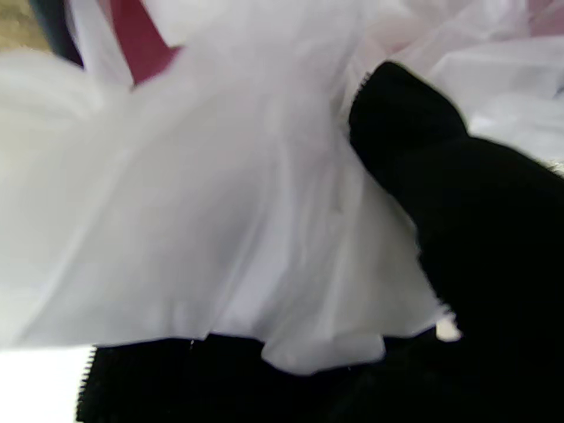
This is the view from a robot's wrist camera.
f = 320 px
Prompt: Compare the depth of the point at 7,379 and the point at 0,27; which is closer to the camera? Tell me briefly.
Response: Closer: the point at 0,27

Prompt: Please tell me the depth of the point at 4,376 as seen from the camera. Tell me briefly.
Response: Its depth is about 293mm.

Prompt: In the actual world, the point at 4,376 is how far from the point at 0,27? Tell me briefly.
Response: The distance is about 285mm.

